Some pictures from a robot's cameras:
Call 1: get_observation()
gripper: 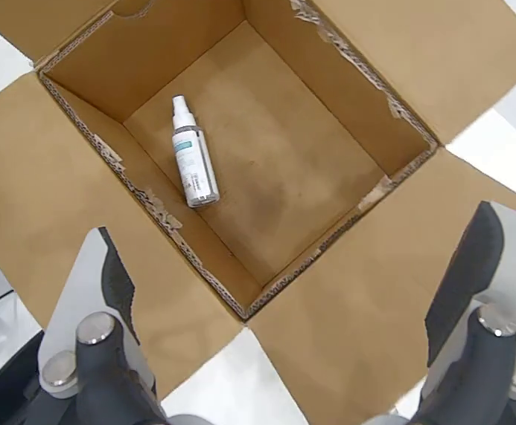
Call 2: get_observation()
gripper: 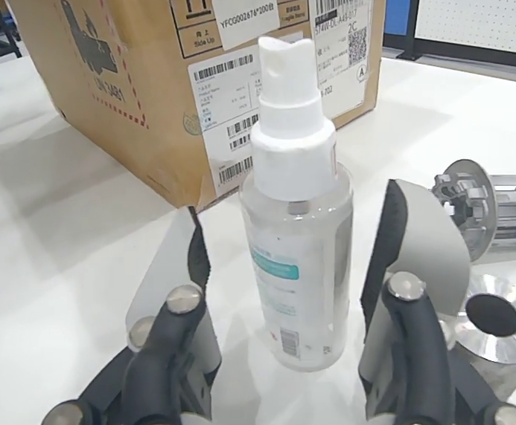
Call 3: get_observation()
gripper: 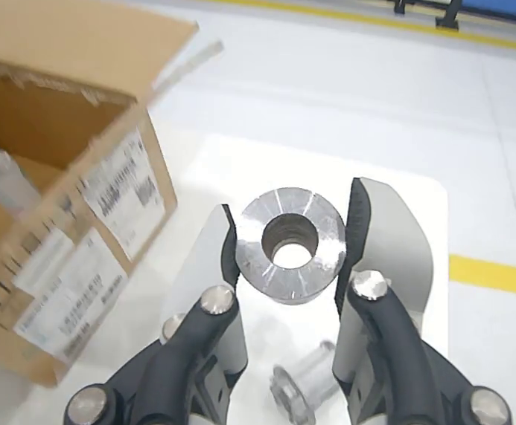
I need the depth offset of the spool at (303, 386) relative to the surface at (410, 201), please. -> -6.4 inches
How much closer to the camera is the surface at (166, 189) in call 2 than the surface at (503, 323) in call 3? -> 26.3 inches
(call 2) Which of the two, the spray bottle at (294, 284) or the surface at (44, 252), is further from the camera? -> The surface at (44, 252)
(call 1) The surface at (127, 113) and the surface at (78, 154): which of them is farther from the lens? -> The surface at (127, 113)
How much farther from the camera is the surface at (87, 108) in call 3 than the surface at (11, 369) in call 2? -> 7.1 inches
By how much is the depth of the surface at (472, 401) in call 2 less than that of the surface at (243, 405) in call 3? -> 10.7 inches
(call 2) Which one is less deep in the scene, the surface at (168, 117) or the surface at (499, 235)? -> The surface at (499, 235)
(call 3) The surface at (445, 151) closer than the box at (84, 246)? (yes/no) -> No
